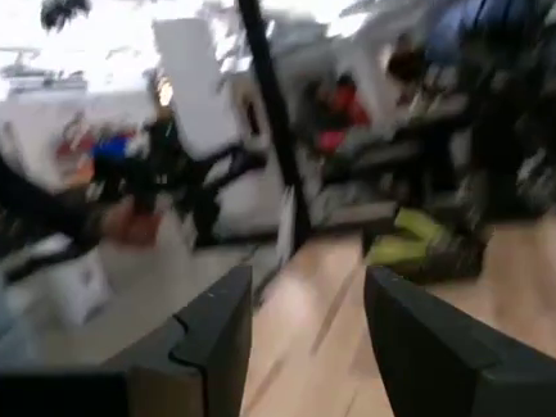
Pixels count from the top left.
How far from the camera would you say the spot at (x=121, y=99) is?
The estimated depth of the spot at (x=121, y=99) from the camera is 437.5 centimeters.
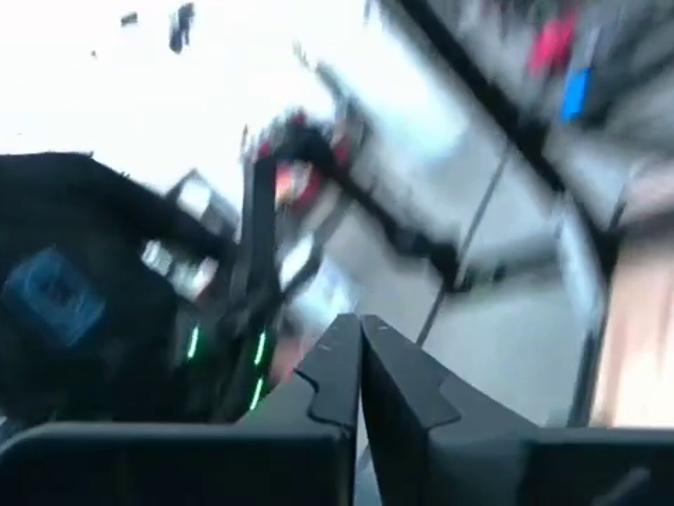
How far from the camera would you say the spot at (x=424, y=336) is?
The estimated depth of the spot at (x=424, y=336) from the camera is 243.6 centimeters.
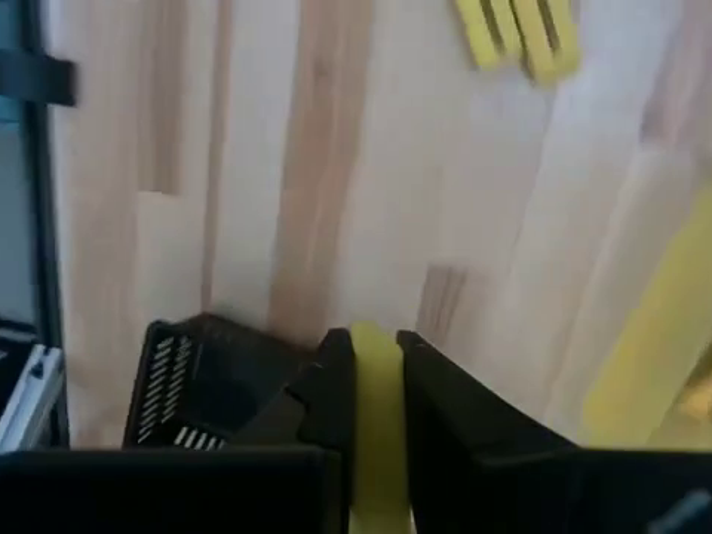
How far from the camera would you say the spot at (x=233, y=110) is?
The estimated depth of the spot at (x=233, y=110) from the camera is 26.0 centimeters.
